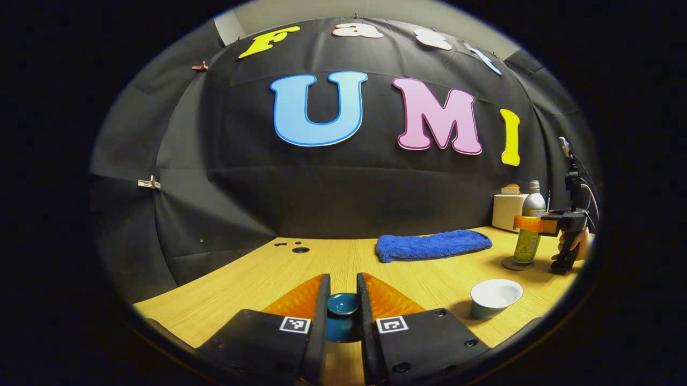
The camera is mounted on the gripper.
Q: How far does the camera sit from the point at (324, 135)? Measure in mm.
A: 504mm
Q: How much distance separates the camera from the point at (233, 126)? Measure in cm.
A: 48cm
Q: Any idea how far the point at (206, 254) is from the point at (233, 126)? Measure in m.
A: 0.53m
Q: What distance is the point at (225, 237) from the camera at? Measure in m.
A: 0.52m
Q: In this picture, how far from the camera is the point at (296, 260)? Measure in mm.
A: 417mm
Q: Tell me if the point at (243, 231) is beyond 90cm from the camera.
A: No
